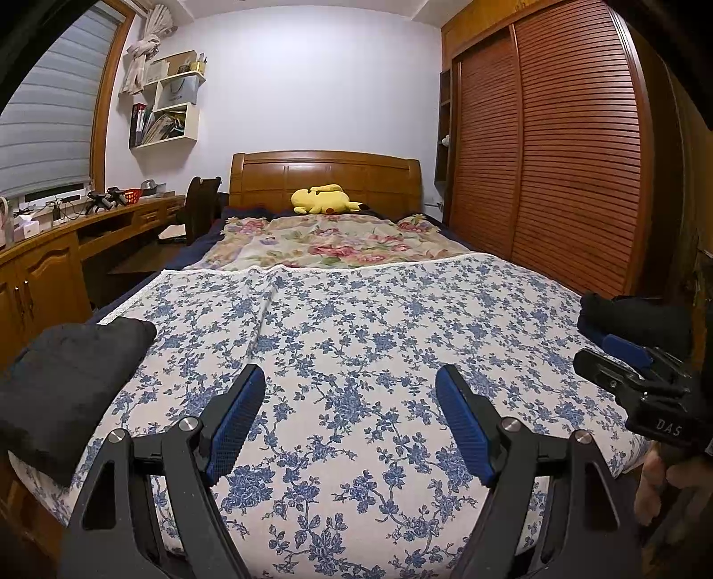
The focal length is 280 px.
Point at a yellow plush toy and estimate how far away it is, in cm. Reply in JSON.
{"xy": [328, 197], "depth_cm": 172.6}
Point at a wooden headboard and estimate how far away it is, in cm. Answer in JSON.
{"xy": [387, 184], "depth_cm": 193.6}
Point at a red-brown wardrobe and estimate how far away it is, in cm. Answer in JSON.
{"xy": [551, 188], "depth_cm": 83.4}
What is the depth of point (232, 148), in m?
1.71
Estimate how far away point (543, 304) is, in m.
0.65
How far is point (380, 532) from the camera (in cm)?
18.8
